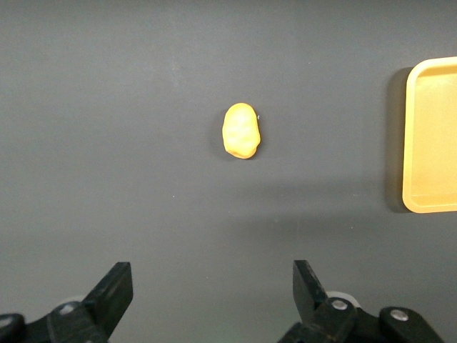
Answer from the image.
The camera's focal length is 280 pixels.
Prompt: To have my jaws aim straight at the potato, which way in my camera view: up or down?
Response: up

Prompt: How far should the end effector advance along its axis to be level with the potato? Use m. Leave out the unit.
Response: 0.31

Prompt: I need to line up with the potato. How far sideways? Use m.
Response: right by 0.03

